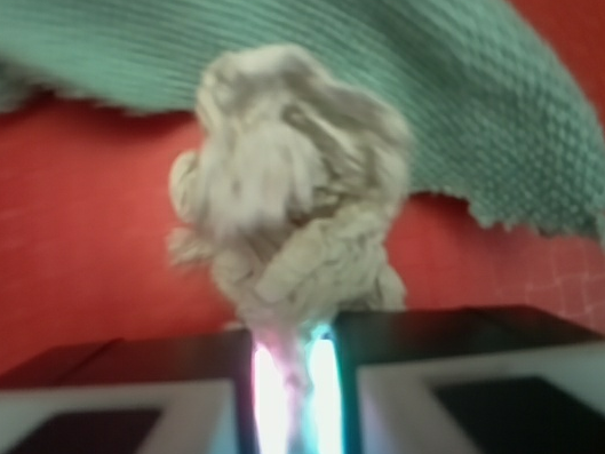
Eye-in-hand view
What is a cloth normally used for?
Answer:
Wiping or drying things
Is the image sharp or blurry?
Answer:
Blurry
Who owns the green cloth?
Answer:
Can't tell from the photo
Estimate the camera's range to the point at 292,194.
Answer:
3 inches
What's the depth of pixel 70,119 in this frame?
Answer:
3 inches
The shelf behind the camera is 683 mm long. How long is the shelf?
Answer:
683 mm
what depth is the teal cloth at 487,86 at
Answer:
2 inches
